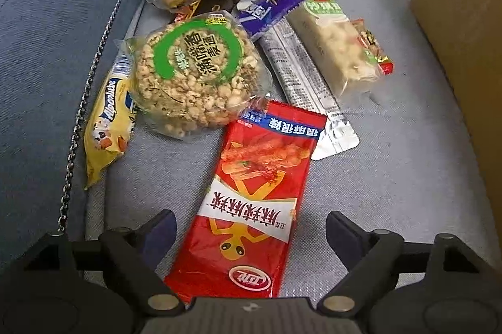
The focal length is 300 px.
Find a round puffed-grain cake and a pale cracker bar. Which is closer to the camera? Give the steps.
Round puffed-grain cake: pixel (195, 72), depth ≈ 18.1 cm
Pale cracker bar: pixel (336, 44), depth ≈ 21.6 cm
Comparison: 18.1 < 21.6
Closer: round puffed-grain cake
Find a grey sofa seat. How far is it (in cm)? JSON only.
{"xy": [402, 177], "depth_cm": 19.8}
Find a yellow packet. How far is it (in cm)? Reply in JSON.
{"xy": [111, 124], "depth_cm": 17.3}
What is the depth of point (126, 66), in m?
0.20
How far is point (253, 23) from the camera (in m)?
0.21
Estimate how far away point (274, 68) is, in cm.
22.7
